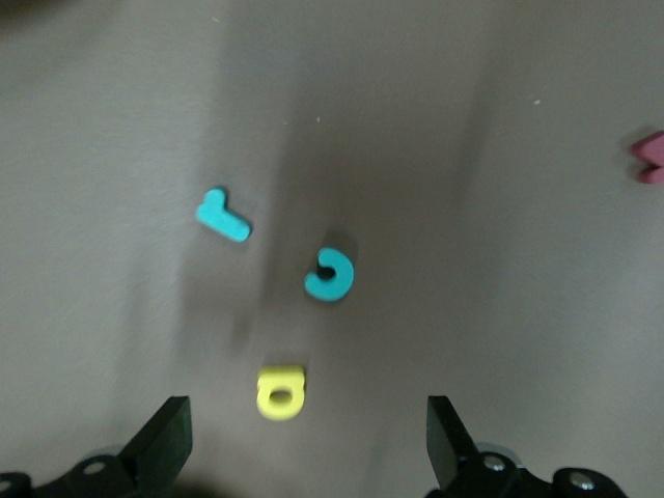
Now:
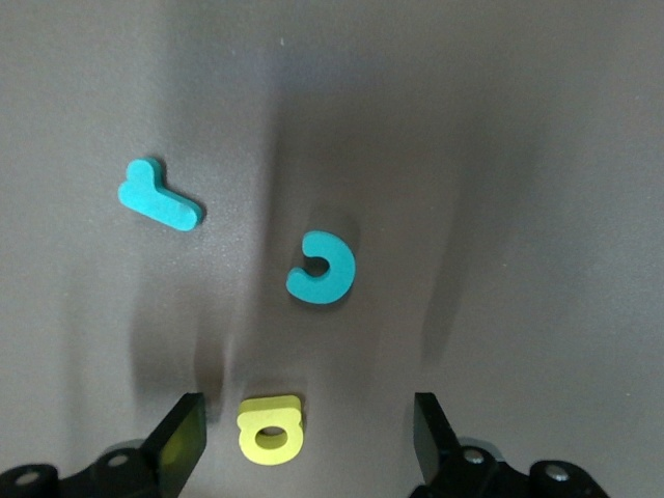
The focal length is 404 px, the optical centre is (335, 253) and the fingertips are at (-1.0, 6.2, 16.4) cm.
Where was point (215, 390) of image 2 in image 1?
[242, 358]
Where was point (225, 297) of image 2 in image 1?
[258, 290]
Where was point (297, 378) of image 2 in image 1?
[303, 352]
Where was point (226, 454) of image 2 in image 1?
[245, 410]
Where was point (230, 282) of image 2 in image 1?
[263, 280]
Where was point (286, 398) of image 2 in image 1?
[294, 368]
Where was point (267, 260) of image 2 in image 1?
[290, 265]
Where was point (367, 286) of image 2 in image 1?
[361, 290]
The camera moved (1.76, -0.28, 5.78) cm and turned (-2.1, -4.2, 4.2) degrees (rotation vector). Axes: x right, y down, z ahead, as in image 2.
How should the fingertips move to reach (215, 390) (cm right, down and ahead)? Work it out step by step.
Same point in image 1: (242, 358)
Lens distortion: small
Without the rotation = (242, 358) rotated by (2.1, 4.2, -4.2) degrees = (281, 346)
Disparity in x = 281 - 215 = 66 px
Pixels from centre = 281 - 335 = -54 px
Depth = (focal length * move right - pixels from centre * move ahead) / disparity = (404 * 1.76 - (-54) * 5.78) / 66 = (711.04 - (-312.12)) / 66 = 1023.16 / 66 = 15.5 cm
Right of the camera = (x - centre x) * depth / focal length = (215 - 335) * 15.5 / 404 = -4.6 cm
Down from the camera = (y - centre y) * depth / focal length = (390 - 253) * 15.5 / 404 = 5.3 cm
Offset = (right, down, depth) - fingertips = (-4.6, 5.3, 15.5) - (-1.0, 6.2, 16.4) = (-3.6, -0.9, -0.9) cm
Between the fingers? maybe
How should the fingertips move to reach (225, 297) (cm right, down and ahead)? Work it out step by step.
Same point in image 1: (258, 290)
Lens distortion: small
Without the rotation = (258, 290) rotated by (2.1, 4.2, -4.2) degrees = (291, 279)
Disparity in x = 291 - 225 = 66 px
Pixels from centre = 291 - 335 = -44 px
Depth = (focal length * move right - pixels from centre * move ahead) / disparity = (404 * 1.76 - (-44) * 5.78) / 66 = (711.04 - (-254.32)) / 66 = 965.36 / 66 = 14.6 cm
Right of the camera = (x - centre x) * depth / focal length = (225 - 335) * 14.6 / 404 = -4.0 cm
Down from the camera = (y - centre y) * depth / focal length = (297 - 253) * 14.6 / 404 = 1.6 cm
Offset = (right, down, depth) - fingertips = (-4.0, 1.6, 14.6) - (-1.0, 6.2, 16.4) = (-3.0, -4.6, -1.8) cm
Between the fingers? no
